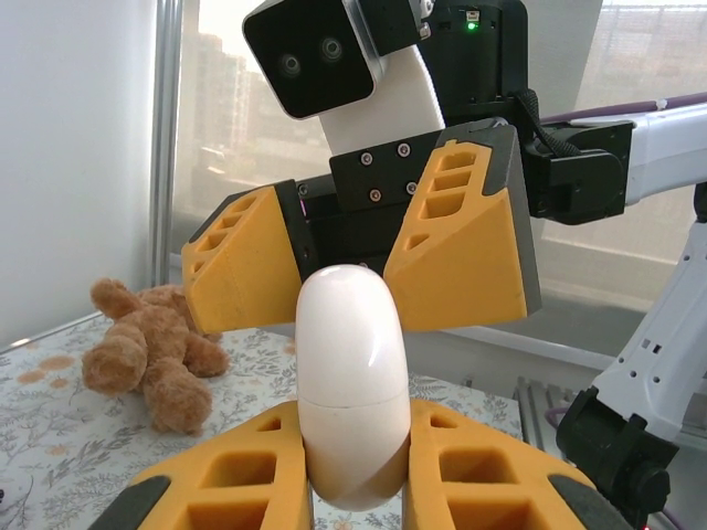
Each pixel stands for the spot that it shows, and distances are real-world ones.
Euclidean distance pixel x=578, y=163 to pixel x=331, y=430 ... 8.9 inches.
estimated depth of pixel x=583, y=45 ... 26.4 inches.
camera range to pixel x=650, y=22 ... 25.4 inches.
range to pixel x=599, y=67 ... 26.5 inches.
